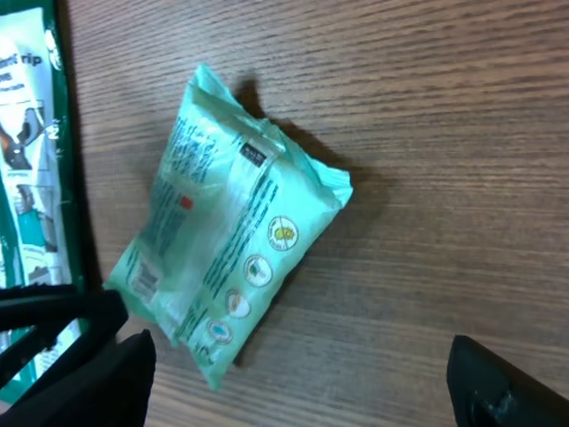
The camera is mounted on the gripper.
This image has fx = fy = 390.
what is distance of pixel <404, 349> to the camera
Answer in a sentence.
I'd estimate 15.4 cm.
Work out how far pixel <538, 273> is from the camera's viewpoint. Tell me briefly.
Somewhere near 12.6 cm.
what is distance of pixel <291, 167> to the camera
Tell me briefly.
Maybe 13.8 cm.
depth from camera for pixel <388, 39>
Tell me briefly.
Maybe 13.5 cm.
